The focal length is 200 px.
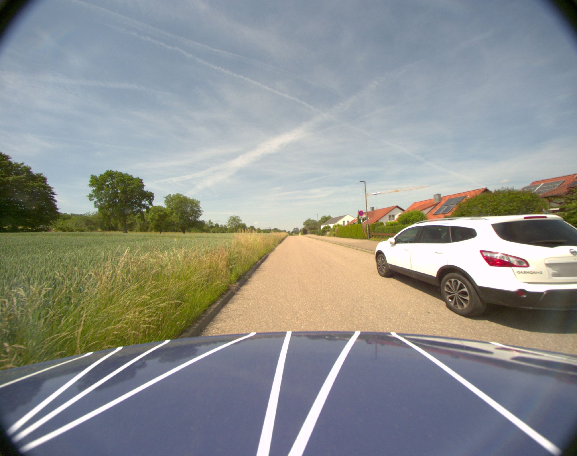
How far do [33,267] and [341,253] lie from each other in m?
12.7

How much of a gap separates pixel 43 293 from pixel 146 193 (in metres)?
77.8

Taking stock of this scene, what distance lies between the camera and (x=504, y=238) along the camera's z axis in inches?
117

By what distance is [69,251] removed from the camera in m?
8.08

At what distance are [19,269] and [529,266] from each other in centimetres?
918

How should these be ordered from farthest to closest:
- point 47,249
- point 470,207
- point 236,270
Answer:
point 470,207 > point 47,249 > point 236,270

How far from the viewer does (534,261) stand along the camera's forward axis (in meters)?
2.66

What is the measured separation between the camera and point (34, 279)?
3.66 metres

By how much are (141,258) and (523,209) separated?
1507 cm

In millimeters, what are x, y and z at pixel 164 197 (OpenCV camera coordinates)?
(-44144, -11438, 71312)

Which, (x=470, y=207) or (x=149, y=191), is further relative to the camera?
(x=149, y=191)

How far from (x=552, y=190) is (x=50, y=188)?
64844 mm

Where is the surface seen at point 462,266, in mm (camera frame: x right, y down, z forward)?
(2772, 584, 3248)

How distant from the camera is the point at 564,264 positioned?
258 centimetres

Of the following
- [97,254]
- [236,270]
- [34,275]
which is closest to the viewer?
[34,275]

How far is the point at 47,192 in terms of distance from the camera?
3241cm

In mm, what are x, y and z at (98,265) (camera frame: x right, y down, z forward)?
(-4718, 876, 4991)

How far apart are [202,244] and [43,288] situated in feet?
25.1

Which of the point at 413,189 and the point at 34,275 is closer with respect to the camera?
the point at 34,275

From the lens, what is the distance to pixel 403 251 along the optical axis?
497 centimetres

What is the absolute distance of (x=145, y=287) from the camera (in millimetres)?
3042

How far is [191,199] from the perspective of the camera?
75180 millimetres

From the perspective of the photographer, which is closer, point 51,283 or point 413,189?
point 51,283
